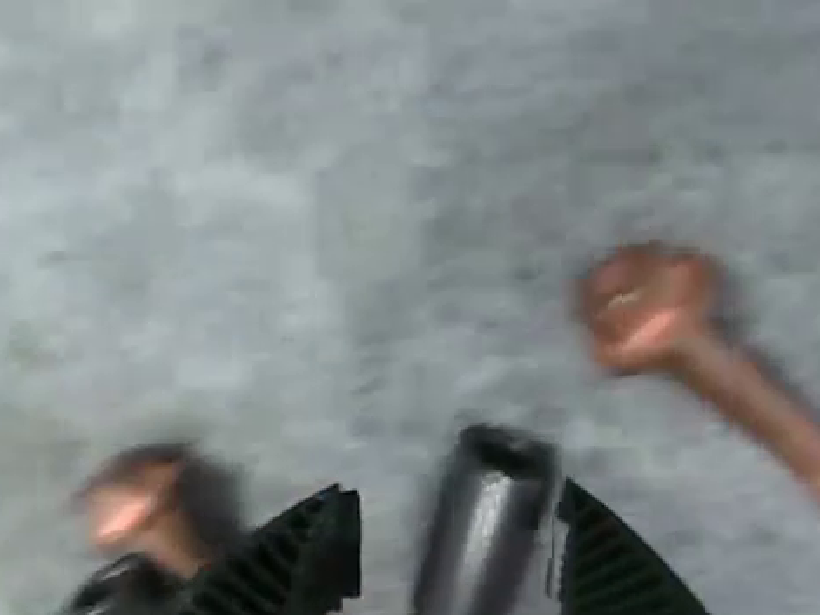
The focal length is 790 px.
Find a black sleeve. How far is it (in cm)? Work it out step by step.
Pixel: (483, 532)
Edges: (432, 515), (531, 552)
Span in pixels = √((531 - 432)² + (552 - 515)²) = 106 px
Actual span ≈ 1.7 cm
Distance = focal length · actual span / span in pixels = 790 · 1.7 / 106 = 12.7 cm
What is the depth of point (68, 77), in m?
0.104
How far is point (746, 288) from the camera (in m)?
0.114
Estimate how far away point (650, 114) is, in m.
0.104
